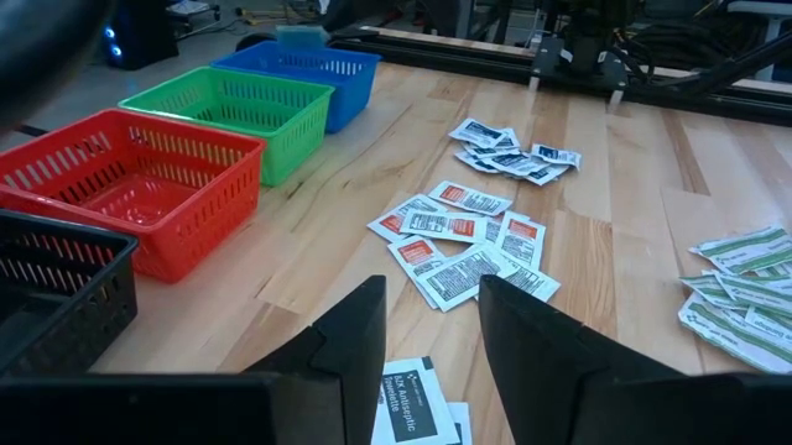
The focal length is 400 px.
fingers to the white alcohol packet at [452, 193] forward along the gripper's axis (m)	0.237
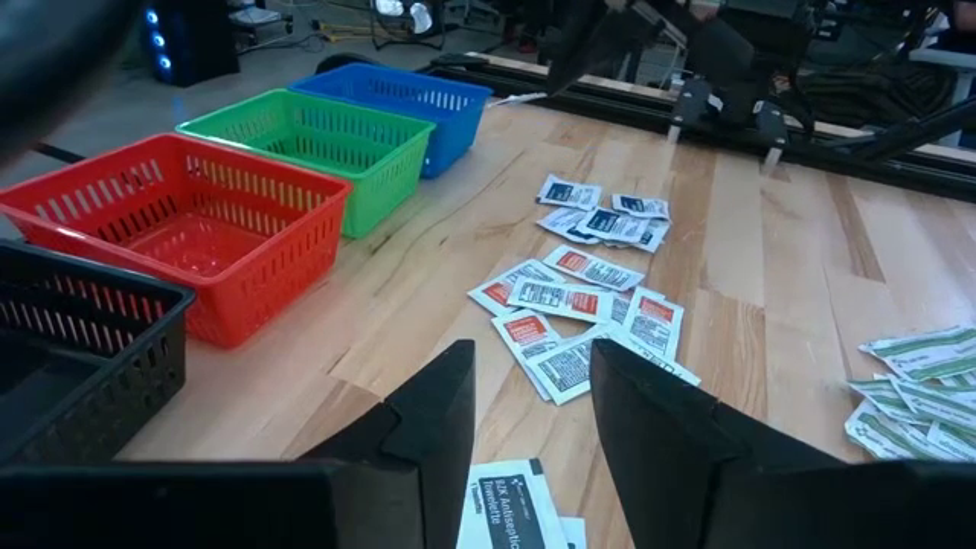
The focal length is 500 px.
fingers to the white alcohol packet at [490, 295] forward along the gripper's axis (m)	0.191
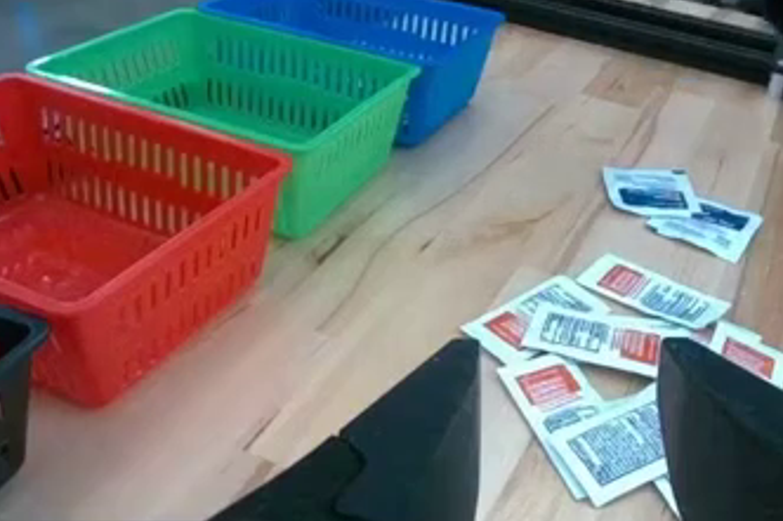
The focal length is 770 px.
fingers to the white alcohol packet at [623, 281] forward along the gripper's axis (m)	0.230
